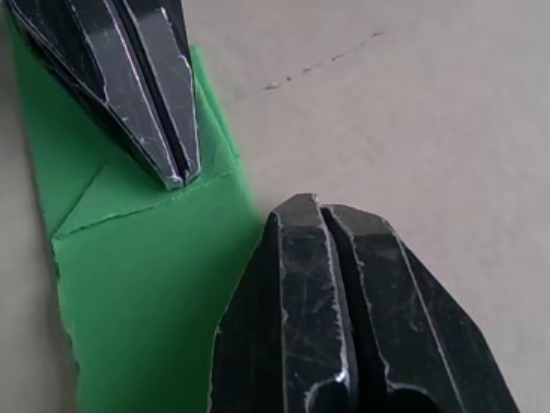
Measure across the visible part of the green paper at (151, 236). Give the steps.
Actual size ≈ 3.6 cm
Edges: (55, 256), (257, 215)
Apparent size = √((257 − 55)² + (256 − 215)²) = 206 px
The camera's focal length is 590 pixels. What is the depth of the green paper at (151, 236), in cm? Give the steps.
Distance from the camera = focal length × actual size / apparent size = 590 × 3.6 / 206 = 10.3 cm
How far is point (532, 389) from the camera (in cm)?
9.4
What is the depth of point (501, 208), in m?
0.113
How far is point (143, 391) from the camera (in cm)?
9.0
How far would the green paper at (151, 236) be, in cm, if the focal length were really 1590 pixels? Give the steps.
Distance from the camera = focal length × actual size / apparent size = 1590 × 3.6 / 206 = 27.8 cm
